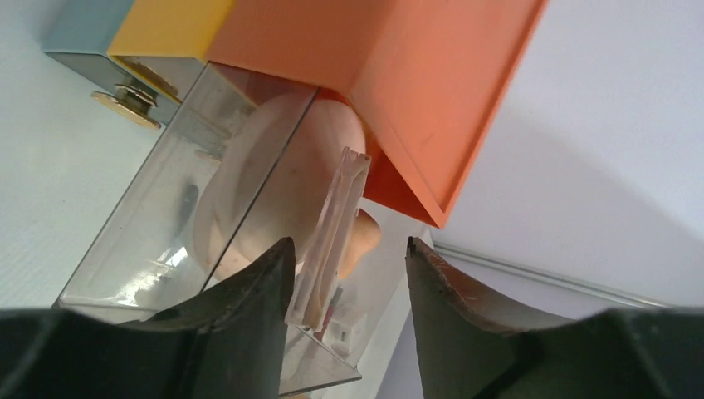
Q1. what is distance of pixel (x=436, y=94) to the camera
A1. ~0.177m

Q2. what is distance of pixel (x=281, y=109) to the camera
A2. ~0.145m

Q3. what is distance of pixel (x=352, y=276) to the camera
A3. ~0.642m

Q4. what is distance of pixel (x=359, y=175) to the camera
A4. ~0.141m

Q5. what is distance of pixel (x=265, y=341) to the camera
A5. ~0.092m

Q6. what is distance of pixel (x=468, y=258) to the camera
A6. ~1.090m

